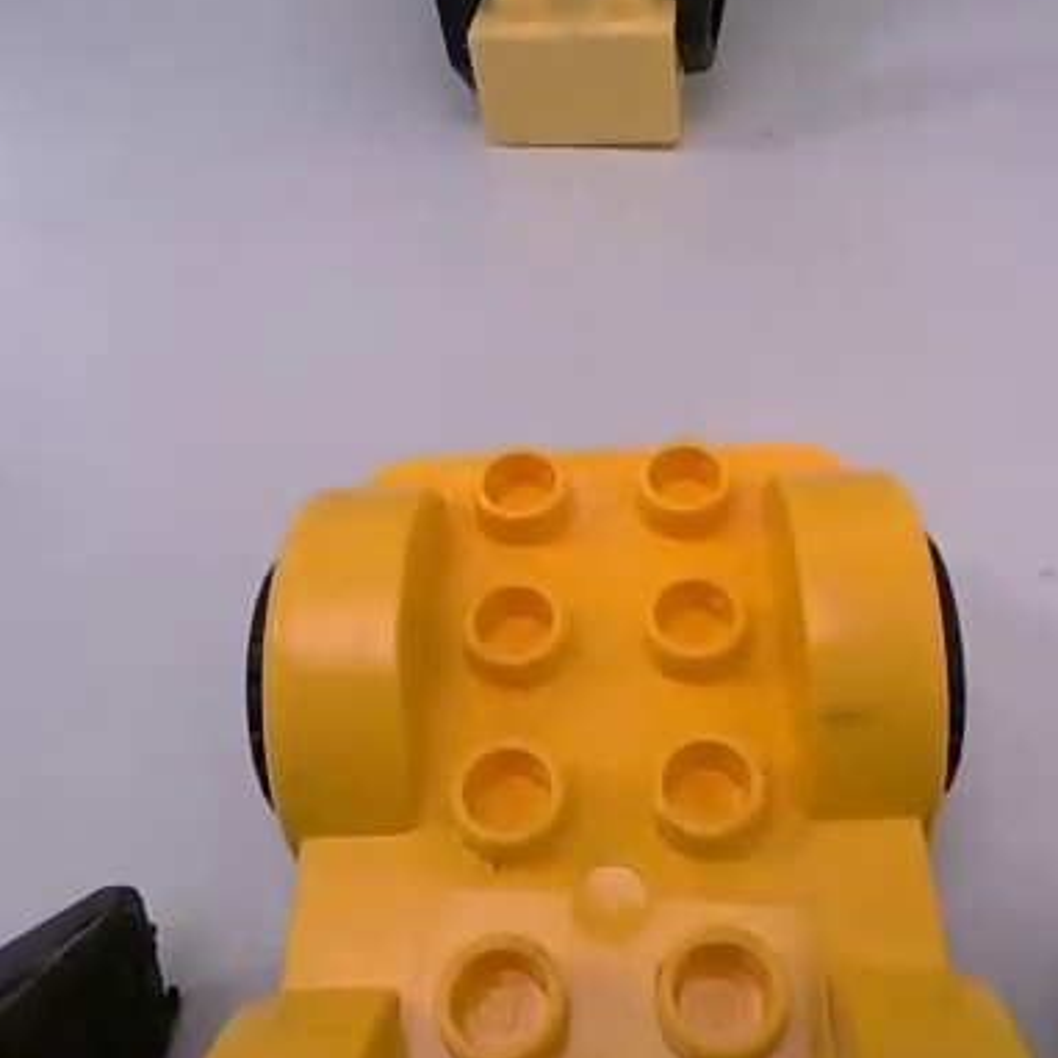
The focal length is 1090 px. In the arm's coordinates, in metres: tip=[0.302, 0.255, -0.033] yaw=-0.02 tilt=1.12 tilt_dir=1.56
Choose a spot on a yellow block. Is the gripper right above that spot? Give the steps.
Yellow block: at (571, 31)
Spot straight below the gripper: (629, 942)
Error right in the picture ≈ -0.008 m
Error up in the picture ≈ 0.135 m
Picture right, in the arm's axes = (cos(yaw), sin(yaw)) = (cos(-0.02), sin(-0.02)) = (1.000, -0.020)
Picture up, in the arm's axes = (-sin(yaw), cos(yaw)) = (0.020, 1.000)
Move = error right × picture right + error up × picture up = -0.008 × (1.000, -0.020) + 0.135 × (0.020, 1.000) = (-0.005, 0.135) m
Goal = tip + move = (0.302, 0.255) + (-0.005, 0.135) = (0.297, 0.390) m
Distance to move = √((-0.005)² + 0.135²) = 0.135 m
Lined up (within 0.02 m)? 0.135 ≥ 0.02, so no
